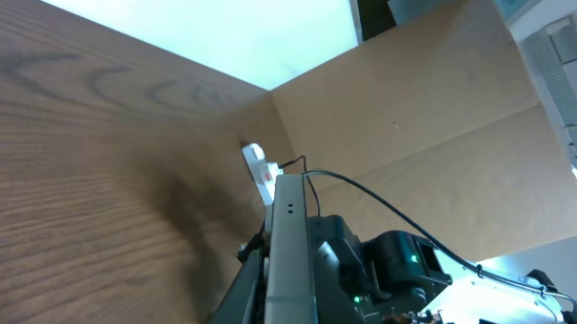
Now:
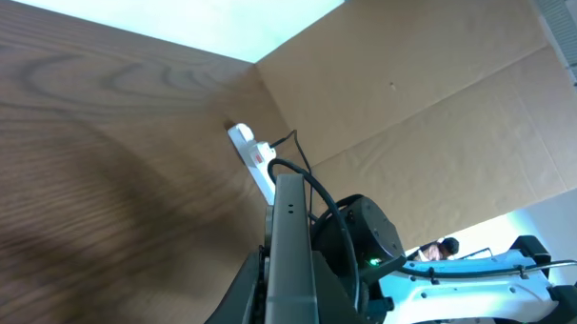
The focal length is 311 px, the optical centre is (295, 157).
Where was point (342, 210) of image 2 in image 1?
moved
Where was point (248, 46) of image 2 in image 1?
[267, 74]
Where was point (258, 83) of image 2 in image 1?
[271, 109]
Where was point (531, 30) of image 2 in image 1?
[524, 89]
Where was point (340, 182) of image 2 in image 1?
[338, 210]
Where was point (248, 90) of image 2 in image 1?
[262, 114]
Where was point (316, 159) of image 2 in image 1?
[318, 186]
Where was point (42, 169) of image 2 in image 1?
[97, 158]
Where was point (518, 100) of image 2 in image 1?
[510, 151]
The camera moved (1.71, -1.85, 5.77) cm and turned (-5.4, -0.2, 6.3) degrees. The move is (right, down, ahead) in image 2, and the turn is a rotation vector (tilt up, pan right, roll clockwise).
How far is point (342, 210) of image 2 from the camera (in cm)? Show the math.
Match in image 1: it moved, so can't triangulate
Estimated depth ≈ 26.6 cm
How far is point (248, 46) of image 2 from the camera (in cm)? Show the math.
Match in image 1: (267, 74)
Lens distortion: small
Corrected for the turn = (267, 74) rotated by (5.4, 0.2, -6.3) degrees = (256, 45)
Parallax in x = 256 − 248 = 8 px, too small to triangulate
Estimated depth ≈ 91.1 cm
